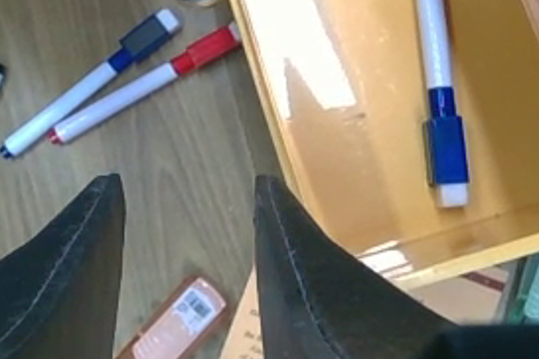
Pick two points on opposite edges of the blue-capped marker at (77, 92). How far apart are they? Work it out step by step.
Physical size ≈ 11.1 cm
Endpoints: (1, 153), (174, 15)
Size in the image = √((174 − 1)² + (153 − 15)²) = 221 px
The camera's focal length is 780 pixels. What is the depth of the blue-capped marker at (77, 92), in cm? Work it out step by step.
Distance = focal length × physical size / size in the image = 780 × 11.1 / 221 = 39.2 cm
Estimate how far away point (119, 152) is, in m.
0.390
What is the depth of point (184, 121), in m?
0.387
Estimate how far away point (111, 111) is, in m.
0.386
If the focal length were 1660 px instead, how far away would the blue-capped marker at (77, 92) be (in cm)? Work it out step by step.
Distance = focal length × physical size / size in the image = 1660 × 11.1 / 221 = 83.4 cm
